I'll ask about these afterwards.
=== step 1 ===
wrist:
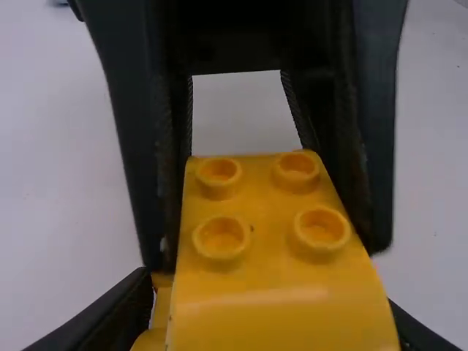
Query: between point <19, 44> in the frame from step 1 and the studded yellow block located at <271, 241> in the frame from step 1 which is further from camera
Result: point <19, 44> in the frame from step 1
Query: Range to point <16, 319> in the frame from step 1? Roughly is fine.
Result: 4 inches
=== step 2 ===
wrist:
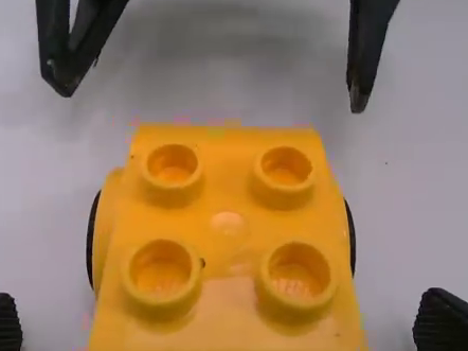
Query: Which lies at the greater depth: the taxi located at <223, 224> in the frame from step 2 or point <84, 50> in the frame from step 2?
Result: point <84, 50> in the frame from step 2
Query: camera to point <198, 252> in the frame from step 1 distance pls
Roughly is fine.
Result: 2 inches
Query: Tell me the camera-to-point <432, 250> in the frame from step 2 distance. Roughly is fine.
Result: 5 inches
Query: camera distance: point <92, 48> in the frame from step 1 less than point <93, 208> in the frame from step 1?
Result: no
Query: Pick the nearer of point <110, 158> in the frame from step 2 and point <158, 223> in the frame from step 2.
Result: point <158, 223> in the frame from step 2
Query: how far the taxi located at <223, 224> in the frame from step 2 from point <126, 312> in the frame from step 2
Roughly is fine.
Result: 1 inch
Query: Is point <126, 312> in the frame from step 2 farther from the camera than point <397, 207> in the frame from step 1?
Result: no
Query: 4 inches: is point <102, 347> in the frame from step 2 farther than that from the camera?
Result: no
